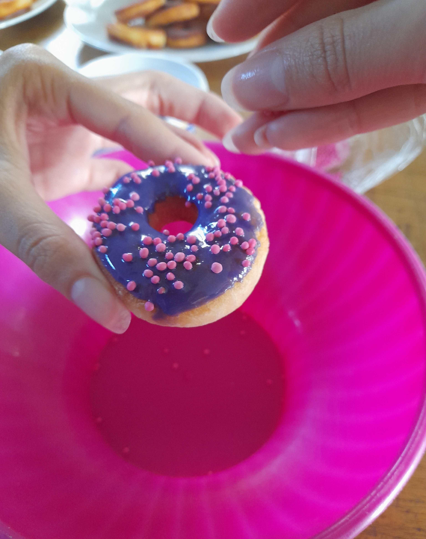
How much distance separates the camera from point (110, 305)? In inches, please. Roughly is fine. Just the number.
5
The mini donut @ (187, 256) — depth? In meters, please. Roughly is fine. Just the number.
0.14
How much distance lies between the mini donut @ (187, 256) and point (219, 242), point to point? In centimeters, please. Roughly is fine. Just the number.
1
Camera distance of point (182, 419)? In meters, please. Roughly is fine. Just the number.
0.18
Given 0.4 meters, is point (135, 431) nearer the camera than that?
yes
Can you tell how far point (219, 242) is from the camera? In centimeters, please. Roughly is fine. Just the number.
14
